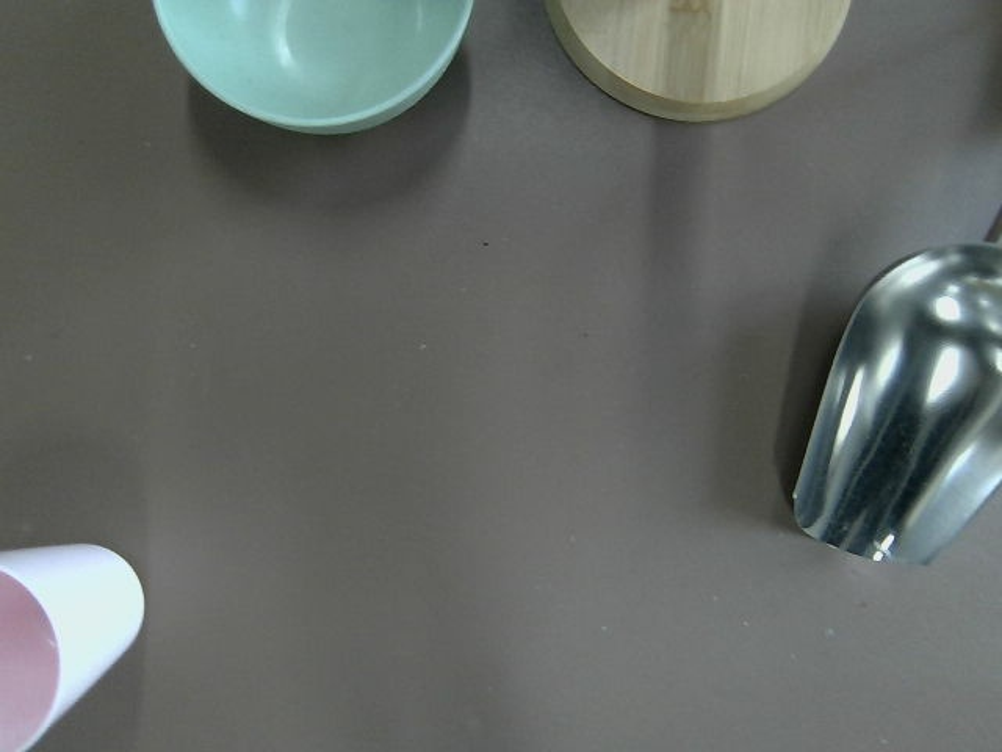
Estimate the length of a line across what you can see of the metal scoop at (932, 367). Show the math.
Real size ≈ 14.5 cm
Endpoints: (875, 560), (969, 245)
Size in pixels = √((969 - 875)² + (560 - 245)²) = 329 px
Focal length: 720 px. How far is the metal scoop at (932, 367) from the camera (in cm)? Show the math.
Depth = focal length · real size / size in pixels = 720 · 14.5 / 329 = 31.7 cm
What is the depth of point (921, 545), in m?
0.33
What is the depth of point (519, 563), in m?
0.34
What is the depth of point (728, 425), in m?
0.35
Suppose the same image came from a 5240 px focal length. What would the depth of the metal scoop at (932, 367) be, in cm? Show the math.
Depth = focal length · real size / size in pixels = 5240 · 14.5 / 329 = 230.9 cm
